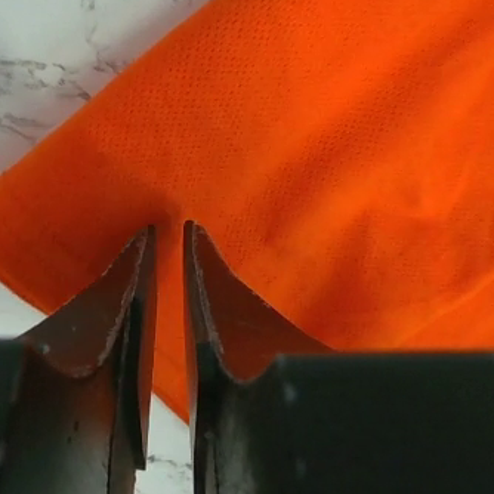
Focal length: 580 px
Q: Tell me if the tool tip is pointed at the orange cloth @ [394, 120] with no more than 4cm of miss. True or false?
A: false
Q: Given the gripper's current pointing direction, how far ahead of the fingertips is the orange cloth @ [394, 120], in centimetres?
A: 2.7cm
